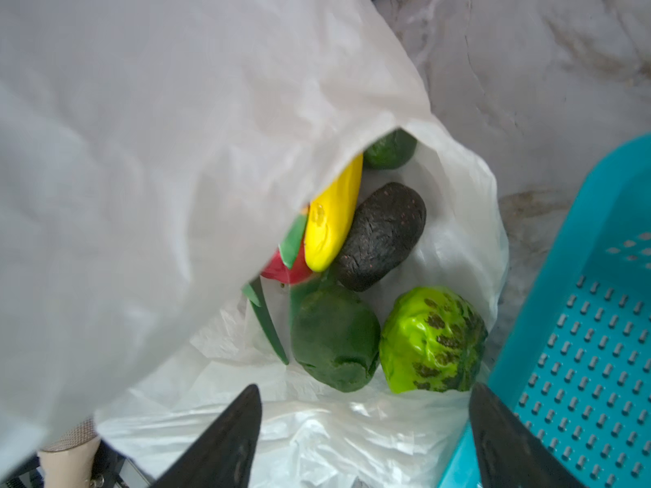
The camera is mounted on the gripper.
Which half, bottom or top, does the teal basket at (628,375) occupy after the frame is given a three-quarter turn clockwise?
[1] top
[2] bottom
[1] top
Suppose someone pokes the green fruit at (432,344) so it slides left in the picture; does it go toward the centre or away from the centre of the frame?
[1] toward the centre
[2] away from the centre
[1] toward the centre
